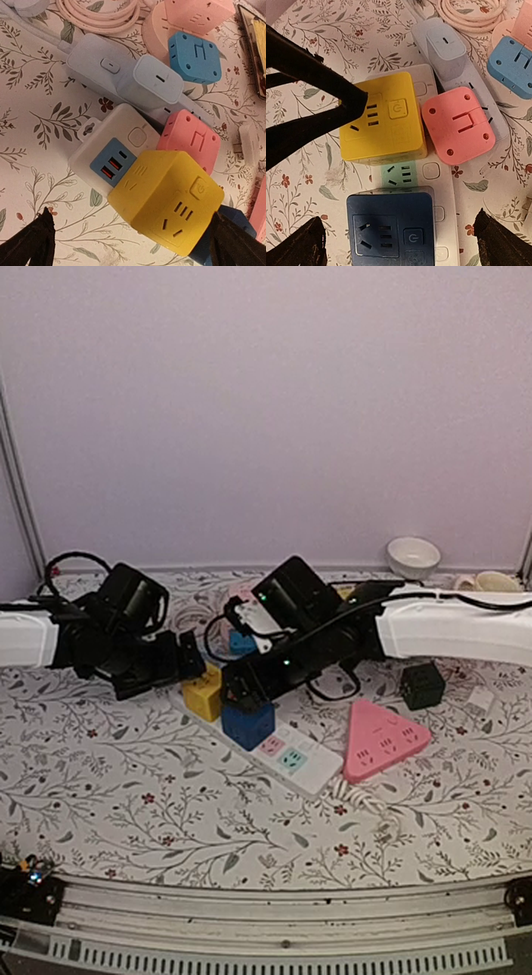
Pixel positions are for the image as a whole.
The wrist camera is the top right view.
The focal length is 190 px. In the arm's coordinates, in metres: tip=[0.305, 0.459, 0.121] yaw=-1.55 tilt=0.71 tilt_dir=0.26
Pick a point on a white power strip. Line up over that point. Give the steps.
White power strip: at (443, 182)
Where the gripper would land: (406, 220)
Gap right in the picture ≈ 0.025 m
Gap up in the picture ≈ 0.021 m
Picture right, in the arm's axes = (cos(yaw), sin(yaw)) = (cos(-1.55), sin(-1.55)) = (0.021, -1.000)
Picture up, in the arm's axes = (-sin(yaw), cos(yaw)) = (1.000, 0.021)
Move = gap right · picture right + gap up · picture up = 0.025 · (0.021, -1.000) + 0.021 · (1.000, 0.021) = (0.022, -0.025) m
Target = tip + move = (0.305, 0.459) + (0.022, -0.025) = (0.327, 0.434) m
Length of the move = √(0.022² + (-0.025)²) = 0.033 m
Lined up to begin with (within 0.02 m)? 0.033 ≥ 0.02, so no
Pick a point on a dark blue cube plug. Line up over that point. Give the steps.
Dark blue cube plug: at (390, 227)
Where the gripper would land: (406, 220)
Gap right in the picture ≈ -0.010 m
Gap up in the picture ≈ -0.005 m
Picture right, in the arm's axes = (cos(yaw), sin(yaw)) = (cos(-1.55), sin(-1.55)) = (0.021, -1.000)
Picture up, in the arm's axes = (-sin(yaw), cos(yaw)) = (1.000, 0.021)
Move = gap right · picture right + gap up · picture up = -0.010 · (0.021, -1.000) + (-0.005) · (1.000, 0.021) = (-0.005, 0.010) m
Target = tip + move = (0.305, 0.459) + (-0.005, 0.010) = (0.300, 0.469) m
Length of the move = √((-0.005)² + 0.010²) = 0.011 m
Lined up to begin with (within 0.02 m)? 0.011 < 0.02, so yes
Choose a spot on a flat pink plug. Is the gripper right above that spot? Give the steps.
Flat pink plug: at (457, 133)
Where the gripper would land: (406, 220)
Gap right in the picture ≈ 0.040 m
Gap up in the picture ≈ 0.064 m
Picture right, in the arm's axes = (cos(yaw), sin(yaw)) = (cos(-1.55), sin(-1.55)) = (0.021, -1.000)
Picture up, in the arm's axes = (-sin(yaw), cos(yaw)) = (1.000, 0.021)
Move = gap right · picture right + gap up · picture up = 0.040 · (0.021, -1.000) + 0.064 · (1.000, 0.021) = (0.065, -0.039) m
Target = tip + move = (0.305, 0.459) + (0.065, -0.039) = (0.370, 0.420) m
Length of the move = √(0.065² + (-0.039)²) = 0.076 m
Lined up (within 0.02 m)? 0.076 ≥ 0.02, so no
